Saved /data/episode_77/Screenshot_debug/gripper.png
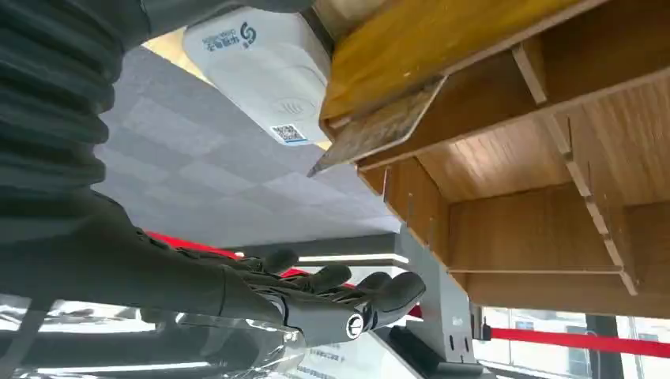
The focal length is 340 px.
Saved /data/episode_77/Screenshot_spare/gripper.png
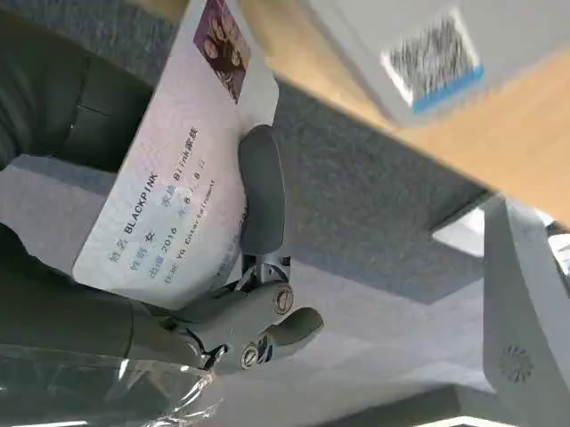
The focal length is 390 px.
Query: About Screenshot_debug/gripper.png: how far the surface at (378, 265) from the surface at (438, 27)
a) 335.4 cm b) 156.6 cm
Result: a
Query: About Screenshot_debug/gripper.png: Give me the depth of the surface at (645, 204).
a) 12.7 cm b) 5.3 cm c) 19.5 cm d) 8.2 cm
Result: c
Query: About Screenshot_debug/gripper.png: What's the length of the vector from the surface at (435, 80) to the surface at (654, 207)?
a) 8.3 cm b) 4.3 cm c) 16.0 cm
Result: c
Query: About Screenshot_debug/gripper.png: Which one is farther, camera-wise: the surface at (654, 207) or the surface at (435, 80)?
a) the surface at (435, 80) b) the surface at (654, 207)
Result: b
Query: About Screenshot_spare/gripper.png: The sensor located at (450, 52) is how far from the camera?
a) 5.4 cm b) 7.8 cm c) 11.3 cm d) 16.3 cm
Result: c
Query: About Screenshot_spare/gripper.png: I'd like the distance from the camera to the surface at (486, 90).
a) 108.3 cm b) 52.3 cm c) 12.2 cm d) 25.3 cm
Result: c
